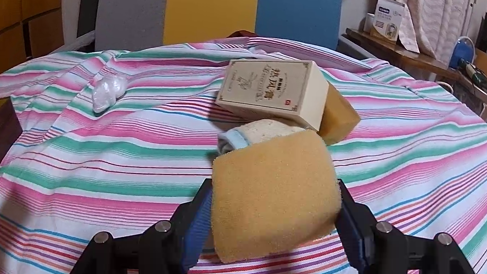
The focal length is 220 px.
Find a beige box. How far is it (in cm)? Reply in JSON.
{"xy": [290, 90], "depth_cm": 18.5}
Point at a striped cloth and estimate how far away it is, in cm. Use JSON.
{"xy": [426, 165], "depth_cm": 22.2}
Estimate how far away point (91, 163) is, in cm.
14.6
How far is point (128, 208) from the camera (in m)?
0.129
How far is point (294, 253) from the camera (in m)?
0.127
